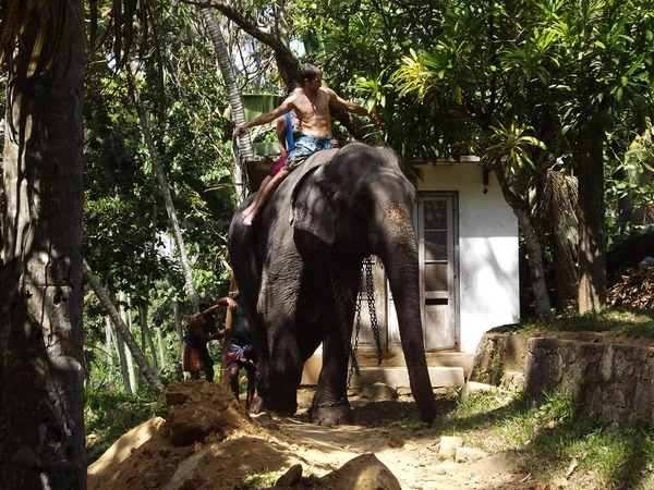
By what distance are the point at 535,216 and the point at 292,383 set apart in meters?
5.59

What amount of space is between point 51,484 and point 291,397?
5.23m

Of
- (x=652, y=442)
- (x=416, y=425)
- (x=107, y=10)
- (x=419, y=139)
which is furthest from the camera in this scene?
(x=107, y=10)

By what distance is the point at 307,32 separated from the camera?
1553cm

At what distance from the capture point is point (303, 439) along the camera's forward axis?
24.2 ft

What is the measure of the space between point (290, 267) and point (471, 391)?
2.05 metres

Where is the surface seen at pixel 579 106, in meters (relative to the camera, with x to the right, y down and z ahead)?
(2.34, -1.29, 9.13)

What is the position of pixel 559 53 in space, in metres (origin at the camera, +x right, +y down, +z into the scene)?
(2.17, -1.78, 9.18)

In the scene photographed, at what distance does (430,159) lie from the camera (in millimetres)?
11758

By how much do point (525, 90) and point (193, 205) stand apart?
10.5 meters

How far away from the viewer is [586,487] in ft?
20.2

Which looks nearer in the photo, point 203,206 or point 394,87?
point 394,87

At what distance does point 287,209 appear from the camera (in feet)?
30.3

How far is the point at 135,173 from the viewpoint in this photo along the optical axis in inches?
674

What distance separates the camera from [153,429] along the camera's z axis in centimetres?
748

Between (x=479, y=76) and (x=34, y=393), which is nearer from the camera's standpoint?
(x=34, y=393)

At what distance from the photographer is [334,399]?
9.56 metres

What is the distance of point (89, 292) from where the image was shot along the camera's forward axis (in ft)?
76.6

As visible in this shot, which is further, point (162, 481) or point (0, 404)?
point (162, 481)

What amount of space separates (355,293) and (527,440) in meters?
2.67

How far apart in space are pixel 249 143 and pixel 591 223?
6256mm

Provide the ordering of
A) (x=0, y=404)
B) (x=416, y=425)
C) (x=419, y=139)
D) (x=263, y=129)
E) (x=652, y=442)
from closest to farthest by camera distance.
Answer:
(x=0, y=404), (x=652, y=442), (x=416, y=425), (x=419, y=139), (x=263, y=129)

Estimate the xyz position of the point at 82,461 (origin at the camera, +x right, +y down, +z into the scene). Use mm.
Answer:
(-1127, 996, 4535)
